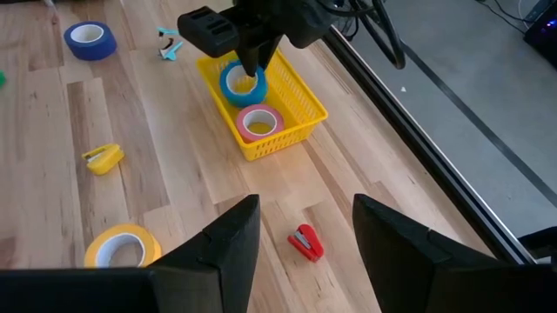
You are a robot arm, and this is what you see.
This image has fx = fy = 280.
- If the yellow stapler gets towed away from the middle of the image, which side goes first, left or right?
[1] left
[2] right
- 1
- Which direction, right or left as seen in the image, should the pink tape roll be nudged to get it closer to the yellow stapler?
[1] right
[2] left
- 2
